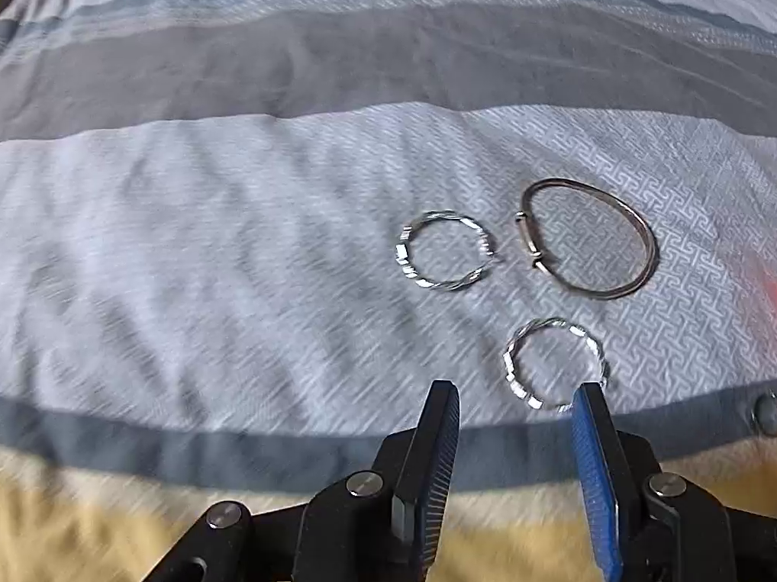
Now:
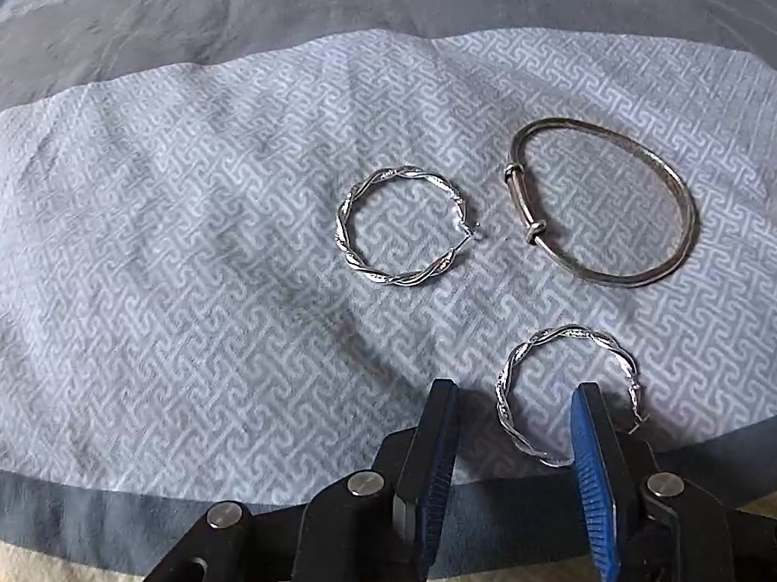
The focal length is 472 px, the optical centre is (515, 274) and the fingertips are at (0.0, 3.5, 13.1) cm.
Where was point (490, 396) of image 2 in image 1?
[503, 365]
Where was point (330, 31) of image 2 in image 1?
[382, 100]
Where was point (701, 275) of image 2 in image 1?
[656, 293]
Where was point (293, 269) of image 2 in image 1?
[366, 275]
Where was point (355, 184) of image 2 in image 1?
[410, 221]
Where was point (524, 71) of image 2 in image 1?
[532, 140]
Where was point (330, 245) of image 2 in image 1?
[393, 261]
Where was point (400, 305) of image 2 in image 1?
[442, 302]
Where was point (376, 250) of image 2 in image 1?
[426, 266]
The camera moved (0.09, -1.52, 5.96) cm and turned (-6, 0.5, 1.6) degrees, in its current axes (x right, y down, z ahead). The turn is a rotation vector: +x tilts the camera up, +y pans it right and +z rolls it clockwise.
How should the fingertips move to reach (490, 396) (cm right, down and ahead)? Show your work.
In image 1: (503, 365)
Lens distortion: small
Without the rotation = (503, 365) rotated by (6, -0.5, -1.6) degrees = (501, 315)
Parallax in y = 315 - 396 = -81 px
Pixels from centre = 315 - 274 = 41 px
Depth = (focal length × move down - pixels from centre × move ahead) / parallax = (472 × (-1.52) - 41 × 5.96) / (-81) = (-717.44 - 244.36) / (-81) = -961.8 / (-81) = 11.9 cm
Right of the camera = (x - centre x) × depth / focal length = (490 - 515) × 11.9 / 472 = -0.6 cm
Down from the camera = (y - centre y) × depth / focal length = (396 - 274) × 11.9 / 472 = 3.1 cm
Offset = (right, down, depth) - fingertips = (-0.6, 3.1, 11.9) - (0.0, 3.5, 13.1) = (-0.6, -0.4, -1.2) cm
Would the fingertips close on that exact spot? yes
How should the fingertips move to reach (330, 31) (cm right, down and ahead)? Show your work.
In image 1: (382, 100)
Lens distortion: too large to triangulate
Depth by eye ≈ 18.0 cm
Right of the camera ≈ -8.4 cm
Down from the camera ≈ -11.0 cm
Offset = (right, down, depth) - fingertips = (-8.4, -11.0, 18.0) - (0.0, 3.5, 13.1) = (-8.4, -14.5, 4.9) cm
Would the fingertips close on that exact spot? no
